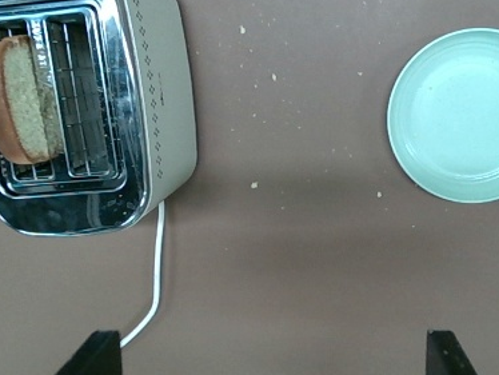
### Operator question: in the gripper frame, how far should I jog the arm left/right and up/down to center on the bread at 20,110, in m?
left by 0.22 m, up by 0.07 m

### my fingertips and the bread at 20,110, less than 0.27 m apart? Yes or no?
no

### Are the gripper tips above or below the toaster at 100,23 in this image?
below

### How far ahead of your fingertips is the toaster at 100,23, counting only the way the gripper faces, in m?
roughly 0.28 m

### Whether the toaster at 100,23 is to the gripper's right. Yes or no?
no

